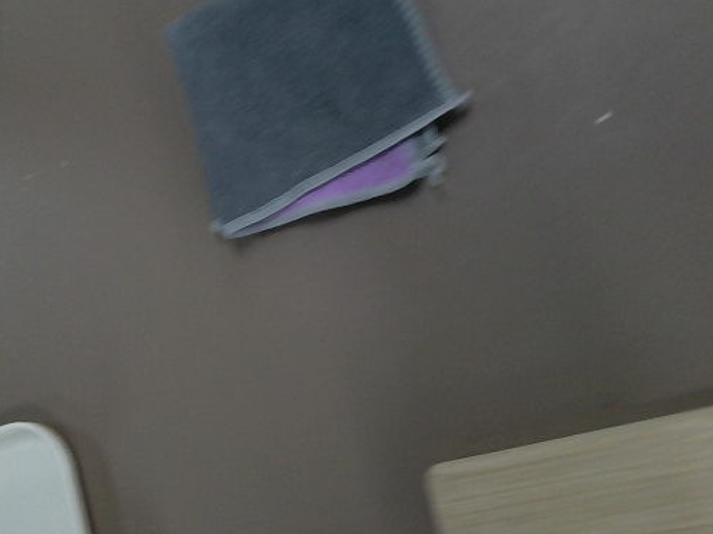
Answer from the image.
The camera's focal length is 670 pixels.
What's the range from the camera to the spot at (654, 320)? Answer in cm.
The spot at (654, 320) sits 29.0 cm from the camera.
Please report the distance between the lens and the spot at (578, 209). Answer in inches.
From the lens, the spot at (578, 209) is about 11.8 in away.
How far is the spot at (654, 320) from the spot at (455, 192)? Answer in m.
The Euclidean distance from the spot at (654, 320) to the spot at (455, 192) measures 0.102 m.
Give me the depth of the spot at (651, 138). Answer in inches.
From the lens, the spot at (651, 138) is about 11.5 in away.
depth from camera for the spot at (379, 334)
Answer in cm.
From where the picture was taken, the spot at (379, 334) is about 32.6 cm away.
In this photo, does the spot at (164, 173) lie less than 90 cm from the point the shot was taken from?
Yep
